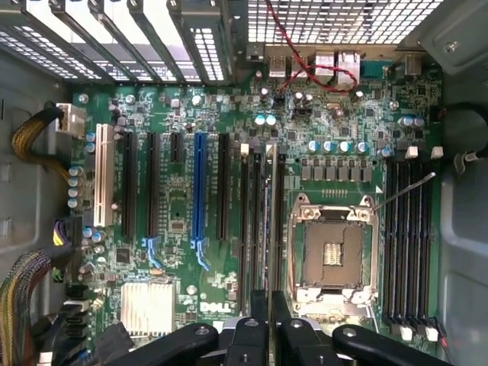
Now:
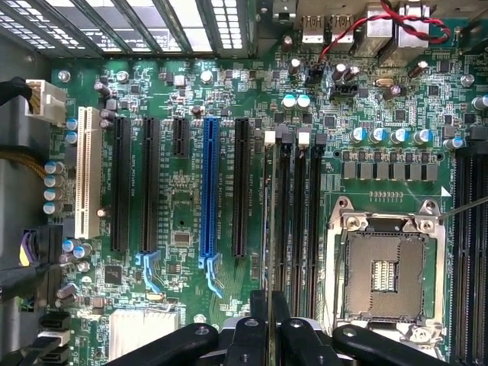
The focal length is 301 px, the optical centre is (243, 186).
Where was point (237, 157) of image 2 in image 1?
[220, 163]
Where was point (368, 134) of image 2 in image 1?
[320, 145]
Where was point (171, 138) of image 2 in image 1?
[168, 148]
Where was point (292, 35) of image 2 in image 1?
[262, 69]
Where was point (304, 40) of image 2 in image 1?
[270, 75]
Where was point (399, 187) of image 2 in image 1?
[344, 186]
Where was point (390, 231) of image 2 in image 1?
[337, 219]
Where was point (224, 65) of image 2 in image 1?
[210, 91]
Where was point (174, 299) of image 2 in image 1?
[172, 274]
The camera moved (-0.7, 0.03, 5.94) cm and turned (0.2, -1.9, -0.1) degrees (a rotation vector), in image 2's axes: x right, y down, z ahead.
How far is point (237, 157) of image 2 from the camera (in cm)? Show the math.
Same point in image 1: (220, 163)
Lens distortion: small
With the camera's turn undone = (220, 163) rotated by (-0.2, 1.9, 0.1) degrees = (230, 164)
Disparity in x = 230 − 237 = -7 px, too small to triangulate
Depth ≈ 19.6 cm
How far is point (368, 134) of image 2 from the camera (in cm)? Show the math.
Same point in image 1: (320, 145)
Lens distortion: small
With the camera's turn undone = (320, 145) rotated by (-0.2, 1.9, 0.1) degrees = (331, 146)
Disparity in x = 331 − 368 = -37 px
Pixels from centre = 331 − 243 = 88 px
Depth = (focal length × move right − pixels from centre × move ahead) / disparity = (301 × (-0.7) − 88 × 5.94) / (-37) = (-210.7 − 522.72) / (-37) = -733.42 / (-37) = 19.8 cm
